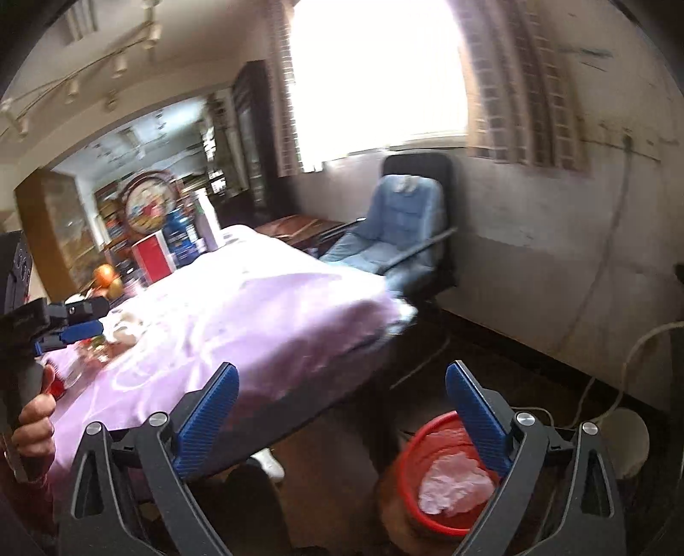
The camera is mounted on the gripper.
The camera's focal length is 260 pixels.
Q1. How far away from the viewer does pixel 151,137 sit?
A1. Pixel 151,137 sits about 9.6 feet away.

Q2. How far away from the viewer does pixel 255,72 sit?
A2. Pixel 255,72 sits about 4.6 feet away.

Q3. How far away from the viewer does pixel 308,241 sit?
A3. Pixel 308,241 sits about 5.0 feet away.

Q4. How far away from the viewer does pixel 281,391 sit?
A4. Pixel 281,391 sits about 0.9 feet away.

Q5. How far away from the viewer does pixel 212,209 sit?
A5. Pixel 212,209 sits about 2.6 feet away.

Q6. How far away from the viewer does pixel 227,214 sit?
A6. Pixel 227,214 sits about 6.1 feet away.

